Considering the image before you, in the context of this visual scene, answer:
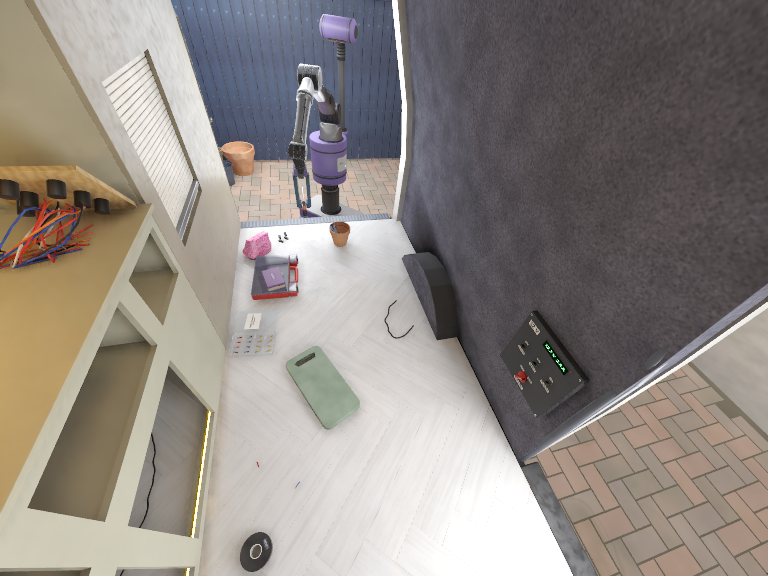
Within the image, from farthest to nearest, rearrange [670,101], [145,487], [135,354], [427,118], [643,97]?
1. [427,118]
2. [145,487]
3. [135,354]
4. [643,97]
5. [670,101]

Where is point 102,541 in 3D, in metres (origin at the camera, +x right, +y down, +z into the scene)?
(-0.530, 0.477, 0.555)

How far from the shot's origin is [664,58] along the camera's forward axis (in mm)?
459

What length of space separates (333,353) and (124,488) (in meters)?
0.903

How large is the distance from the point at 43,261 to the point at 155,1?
1093 mm

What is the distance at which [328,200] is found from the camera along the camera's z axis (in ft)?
8.724

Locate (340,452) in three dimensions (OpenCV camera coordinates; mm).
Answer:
(-174, 656, 1176)

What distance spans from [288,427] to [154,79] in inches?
56.65

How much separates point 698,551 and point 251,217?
3872 millimetres

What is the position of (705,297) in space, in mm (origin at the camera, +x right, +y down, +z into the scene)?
(551, 16, 505)

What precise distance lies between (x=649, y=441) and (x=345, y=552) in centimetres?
196.6

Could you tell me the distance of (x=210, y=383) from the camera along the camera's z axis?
118.0cm

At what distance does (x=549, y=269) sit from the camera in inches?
35.46

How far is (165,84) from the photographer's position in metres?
1.094

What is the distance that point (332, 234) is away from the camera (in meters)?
1.954

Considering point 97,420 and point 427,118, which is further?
point 427,118

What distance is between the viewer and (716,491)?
1.668 m

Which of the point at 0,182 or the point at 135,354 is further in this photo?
the point at 135,354

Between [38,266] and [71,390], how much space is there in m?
0.339

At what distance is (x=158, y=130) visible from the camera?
1033 millimetres

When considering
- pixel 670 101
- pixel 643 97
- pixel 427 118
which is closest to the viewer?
pixel 670 101

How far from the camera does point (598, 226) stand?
682 millimetres

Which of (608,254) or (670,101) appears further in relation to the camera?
(608,254)
